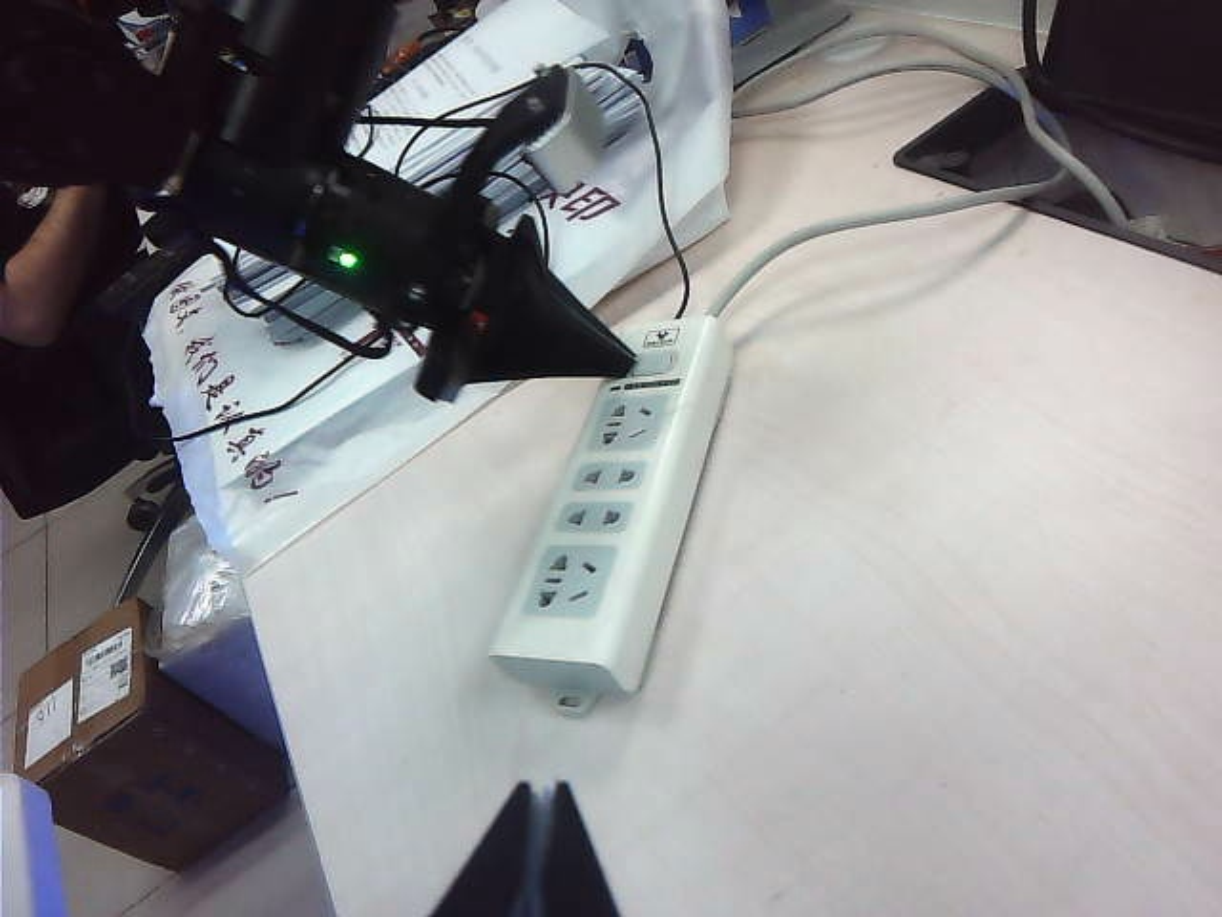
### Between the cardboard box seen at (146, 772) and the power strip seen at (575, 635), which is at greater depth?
the cardboard box

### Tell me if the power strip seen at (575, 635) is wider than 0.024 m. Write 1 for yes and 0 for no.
1

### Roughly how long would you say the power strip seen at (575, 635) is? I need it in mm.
196 mm

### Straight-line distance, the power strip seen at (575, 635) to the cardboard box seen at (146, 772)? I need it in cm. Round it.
110 cm

